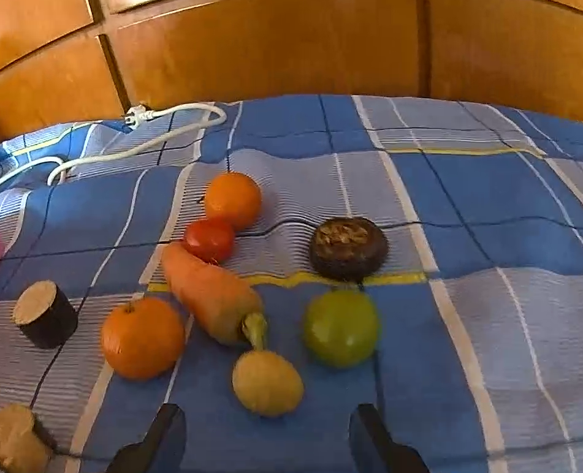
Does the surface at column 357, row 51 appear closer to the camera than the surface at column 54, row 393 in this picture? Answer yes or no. no
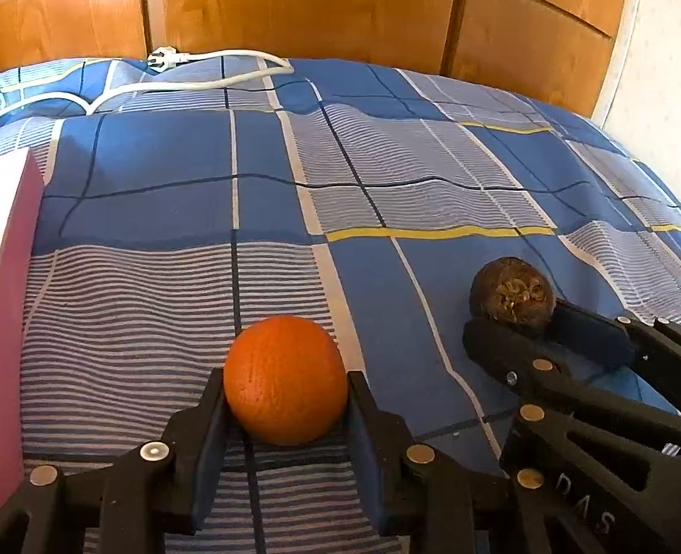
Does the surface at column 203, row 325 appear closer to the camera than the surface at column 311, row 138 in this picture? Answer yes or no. yes
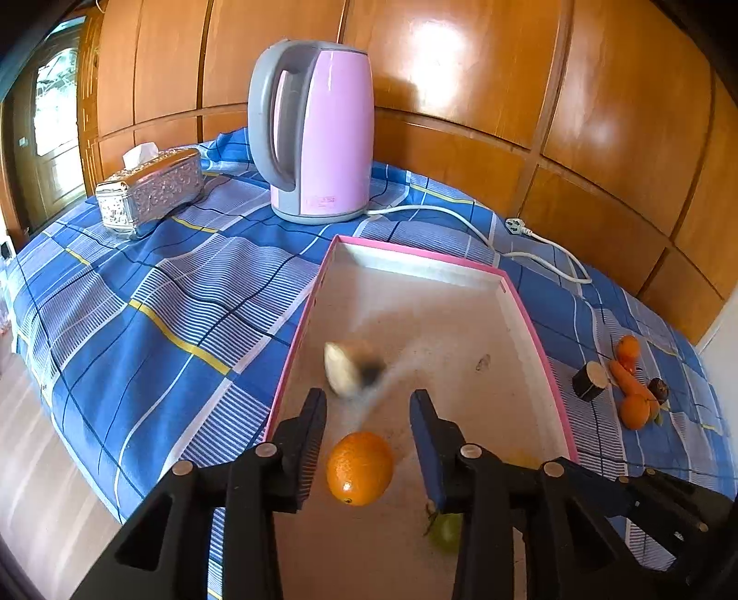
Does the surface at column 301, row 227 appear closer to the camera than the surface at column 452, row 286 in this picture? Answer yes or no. no
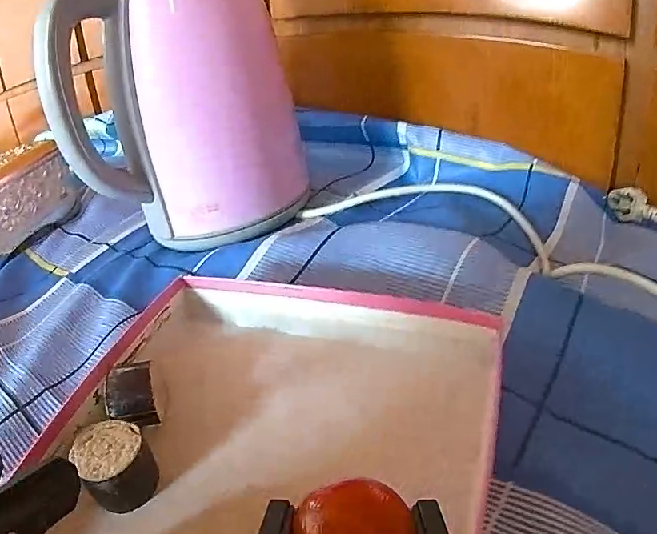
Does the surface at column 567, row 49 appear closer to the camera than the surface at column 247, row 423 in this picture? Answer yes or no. no
